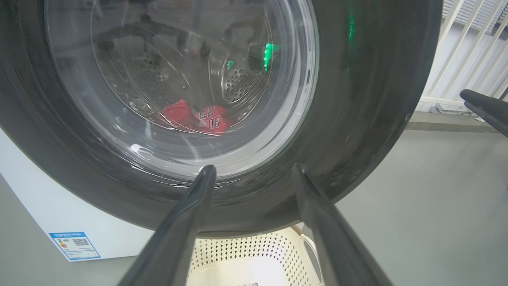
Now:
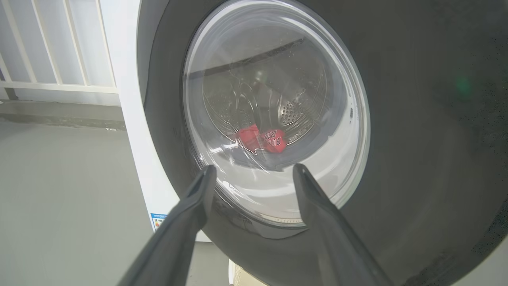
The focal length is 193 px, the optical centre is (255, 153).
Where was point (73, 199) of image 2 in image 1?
out of view
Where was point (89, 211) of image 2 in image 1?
out of view
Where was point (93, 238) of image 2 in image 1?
out of view
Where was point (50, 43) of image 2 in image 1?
out of view
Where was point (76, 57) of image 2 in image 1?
out of view
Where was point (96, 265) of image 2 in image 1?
out of view
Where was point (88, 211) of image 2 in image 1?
out of view
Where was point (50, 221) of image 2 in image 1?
out of view
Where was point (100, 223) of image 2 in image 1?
out of view
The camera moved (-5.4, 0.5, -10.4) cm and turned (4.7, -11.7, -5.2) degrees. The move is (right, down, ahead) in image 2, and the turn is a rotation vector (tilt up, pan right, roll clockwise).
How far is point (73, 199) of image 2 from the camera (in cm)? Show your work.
Match in image 1: out of view, so can't triangulate
Estimated depth: about 72.2 cm
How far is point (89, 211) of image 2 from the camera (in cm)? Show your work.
Match in image 1: out of view, so can't triangulate
Estimated depth: about 68.5 cm
